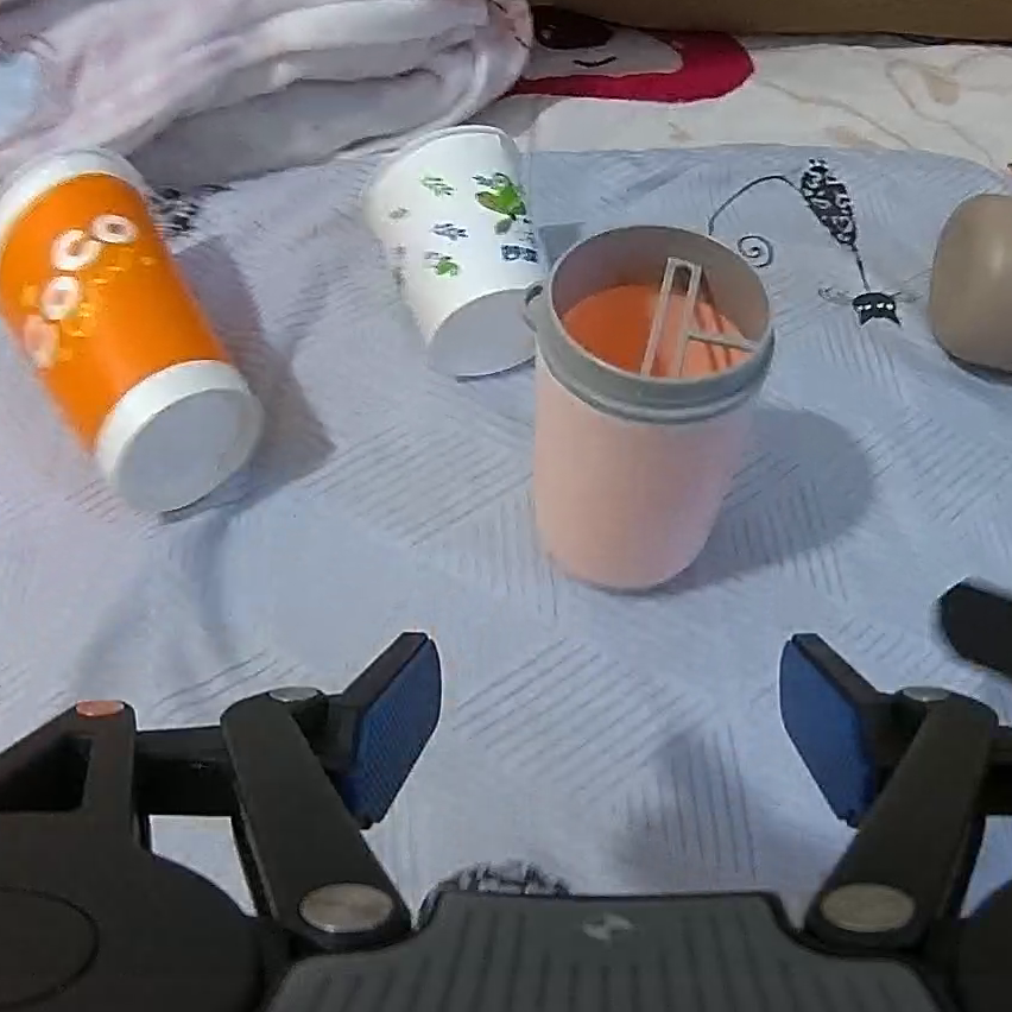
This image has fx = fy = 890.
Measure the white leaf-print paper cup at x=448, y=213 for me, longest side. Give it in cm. 9.7 cm
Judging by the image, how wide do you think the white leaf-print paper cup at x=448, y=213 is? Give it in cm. 5.5 cm
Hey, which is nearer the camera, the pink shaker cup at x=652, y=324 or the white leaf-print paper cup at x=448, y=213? the pink shaker cup
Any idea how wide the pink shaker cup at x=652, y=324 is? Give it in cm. 5.6 cm
